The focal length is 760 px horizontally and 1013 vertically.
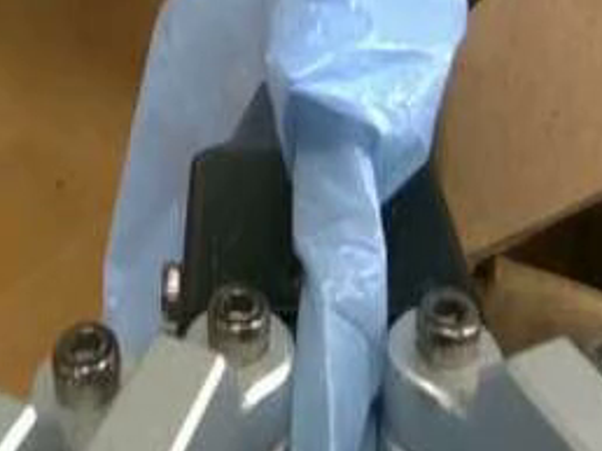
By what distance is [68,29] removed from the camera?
1.052m

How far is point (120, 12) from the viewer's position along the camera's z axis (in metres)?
1.101

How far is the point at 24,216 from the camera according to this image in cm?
93.0

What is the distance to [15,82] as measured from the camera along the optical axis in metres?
0.989
